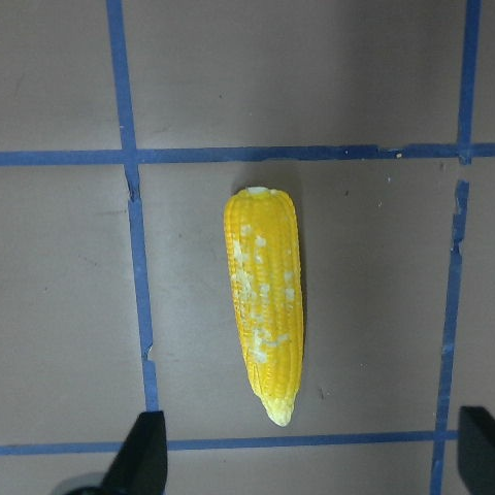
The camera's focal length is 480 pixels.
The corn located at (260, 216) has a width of 46 mm.
